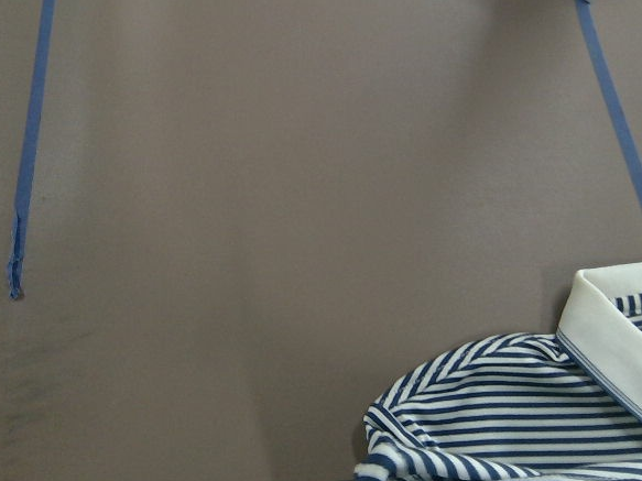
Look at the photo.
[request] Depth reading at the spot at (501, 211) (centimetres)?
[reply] 32 cm
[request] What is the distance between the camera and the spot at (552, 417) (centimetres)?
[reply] 28 cm
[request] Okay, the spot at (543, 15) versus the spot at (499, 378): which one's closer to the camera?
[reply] the spot at (499, 378)
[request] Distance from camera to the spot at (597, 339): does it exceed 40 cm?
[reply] nope
